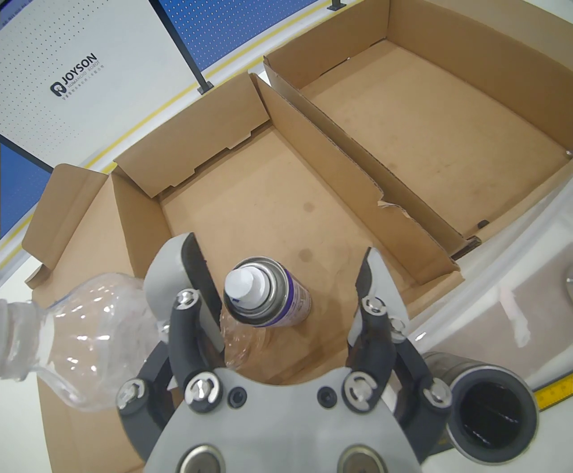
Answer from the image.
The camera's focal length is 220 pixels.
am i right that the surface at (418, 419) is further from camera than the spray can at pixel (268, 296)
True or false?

false

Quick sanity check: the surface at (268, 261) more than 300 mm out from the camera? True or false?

false

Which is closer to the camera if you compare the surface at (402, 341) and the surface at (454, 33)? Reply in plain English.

Between the surface at (402, 341) and the surface at (454, 33), the one more in the foreground is the surface at (402, 341).

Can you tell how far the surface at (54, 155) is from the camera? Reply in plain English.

Looking through the camera, the surface at (54, 155) is about 1658 mm away.

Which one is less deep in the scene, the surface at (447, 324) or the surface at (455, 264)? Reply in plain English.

Depth-wise, of the surface at (447, 324) and the surface at (455, 264), the nearer is the surface at (455, 264).

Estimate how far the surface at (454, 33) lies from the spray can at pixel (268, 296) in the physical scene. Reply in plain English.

The surface at (454, 33) lies at a distance from the spray can at pixel (268, 296) of about 376 mm.

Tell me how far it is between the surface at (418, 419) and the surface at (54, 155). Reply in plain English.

The 3D distance between the surface at (418, 419) and the surface at (54, 155) comes to 2656 mm.

